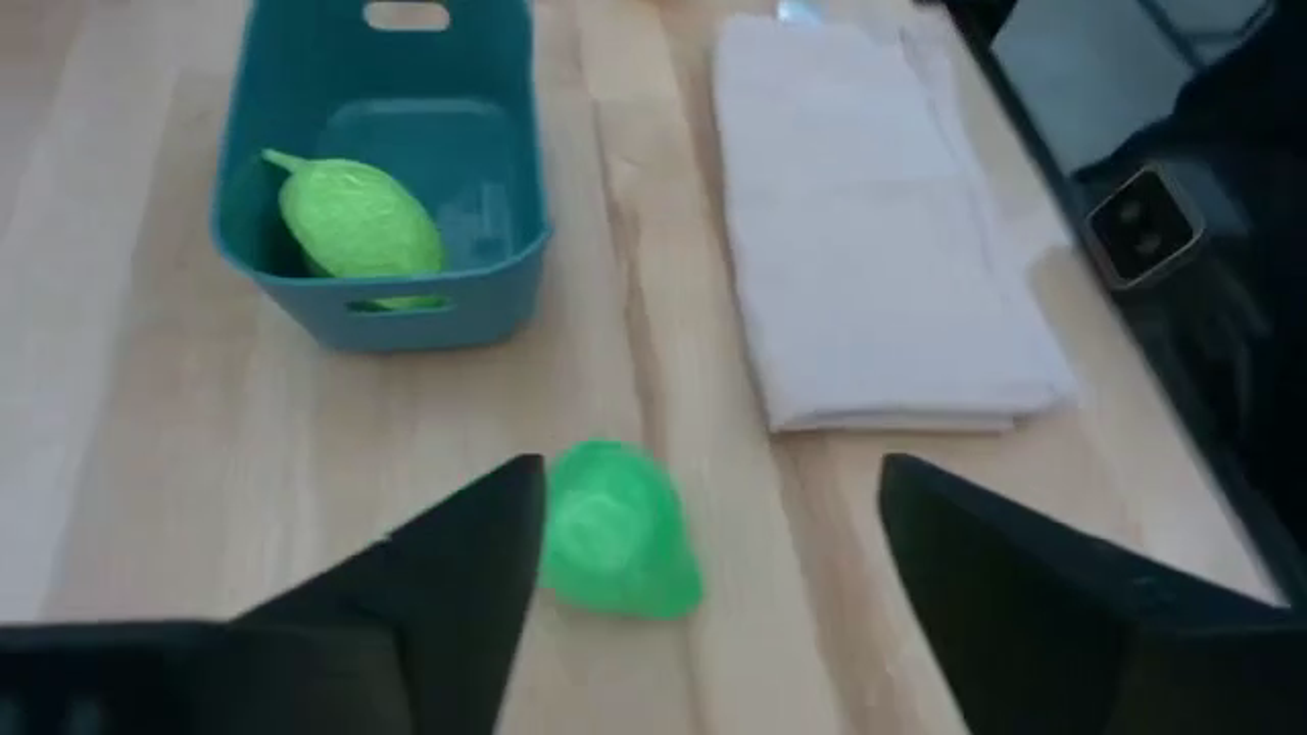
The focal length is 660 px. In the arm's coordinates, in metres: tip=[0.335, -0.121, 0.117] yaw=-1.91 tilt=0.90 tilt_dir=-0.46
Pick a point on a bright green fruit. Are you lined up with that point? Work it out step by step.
Bright green fruit: at (611, 525)
Spot straight below the gripper: (643, 614)
Offset right in the picture ~ -0.012 m
Offset up in the picture ~ 0.019 m
Picture right, in the arm's axes = (cos(yaw), sin(yaw)) = (cos(-1.91), sin(-1.91)) = (-0.333, -0.943)
Picture up, in the arm's axes = (-sin(yaw), cos(yaw)) = (0.943, -0.333)
Move = offset right * picture right + offset up * picture up = -0.012 * (-0.333, -0.943) + 0.019 * (0.943, -0.333) = (0.022, 0.005) m
Target = tip + move = (0.335, -0.121) + (0.022, 0.005) = (0.357, -0.116) m
Distance to move = sqrt(0.022**2 + 0.005**2) = 0.023 m
Lined up (within 0.02 m)? 0.023 >= 0.02, so no
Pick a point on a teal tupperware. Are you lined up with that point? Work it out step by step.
Teal tupperware: at (460, 303)
Spot straight below the gripper: (643, 614)
Offset right in the picture ~ -0.064 m
Offset up in the picture ~ 0.090 m
Picture right, in the arm's axes = (cos(yaw), sin(yaw)) = (cos(-1.91), sin(-1.91)) = (-0.333, -0.943)
Picture up, in the arm's axes = (-sin(yaw), cos(yaw)) = (0.943, -0.333)
Move = offset right * picture right + offset up * picture up = -0.064 * (-0.333, -0.943) + 0.090 * (0.943, -0.333) = (0.106, 0.030) m
Target = tip + move = (0.335, -0.121) + (0.106, 0.030) = (0.441, -0.091) m
Distance to move = sqrt(0.106**2 + 0.030**2) = 0.110 m
Lined up (within 0.02 m)? 0.110 >= 0.02, so no
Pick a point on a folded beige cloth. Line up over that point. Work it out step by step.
Folded beige cloth: at (879, 225)
Spot straight below the gripper: (643, 614)
Offset right in the picture ~ 0.105 m
Offset up in the picture ~ 0.172 m
Picture right, in the arm's axes = (cos(yaw), sin(yaw)) = (cos(-1.91), sin(-1.91)) = (-0.333, -0.943)
Picture up, in the arm's axes = (-sin(yaw), cos(yaw)) = (0.943, -0.333)
Move = offset right * picture right + offset up * picture up = 0.105 * (-0.333, -0.943) + 0.172 * (0.943, -0.333) = (0.127, -0.156) m
Target = tip + move = (0.335, -0.121) + (0.127, -0.156) = (0.462, -0.277) m
Distance to move = sqrt(0.127**2 + (-0.156)**2) = 0.201 m
Lined up before moving (within 0.02 m)? 0.201 >= 0.02, so no
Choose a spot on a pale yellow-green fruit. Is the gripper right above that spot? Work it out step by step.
Pale yellow-green fruit: at (352, 217)
Spot straight below the gripper: (643, 614)
Offset right in the picture ~ -0.102 m
Offset up in the picture ~ 0.116 m
Picture right, in the arm's axes = (cos(yaw), sin(yaw)) = (cos(-1.91), sin(-1.91)) = (-0.333, -0.943)
Picture up, in the arm's axes = (-sin(yaw), cos(yaw)) = (0.943, -0.333)
Move = offset right * picture right + offset up * picture up = -0.102 * (-0.333, -0.943) + 0.116 * (0.943, -0.333) = (0.143, 0.058) m
Target = tip + move = (0.335, -0.121) + (0.143, 0.058) = (0.478, -0.063) m
Distance to move = sqrt(0.143**2 + 0.058**2) = 0.154 m
Lined up (within 0.02 m)? 0.154 >= 0.02, so no
